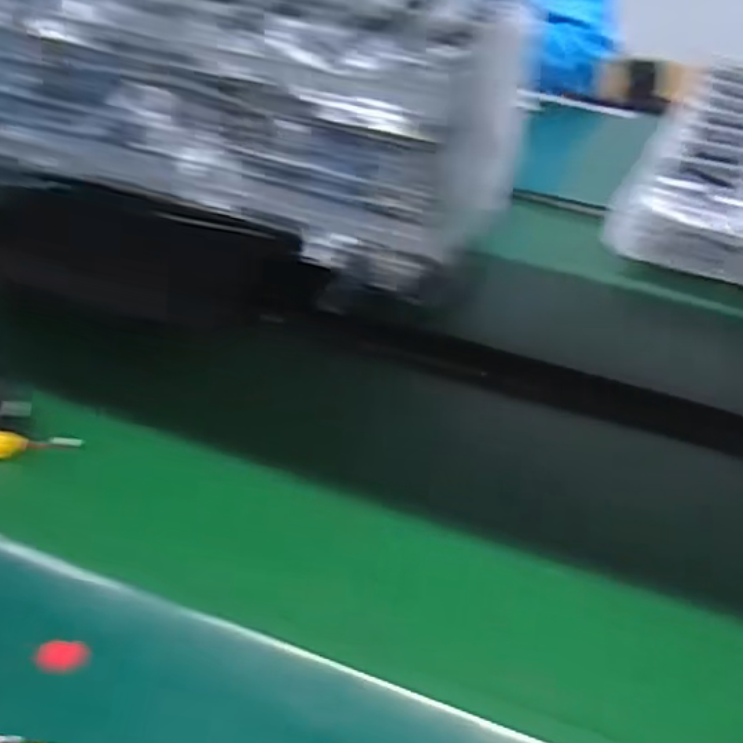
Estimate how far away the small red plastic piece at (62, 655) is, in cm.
46.6
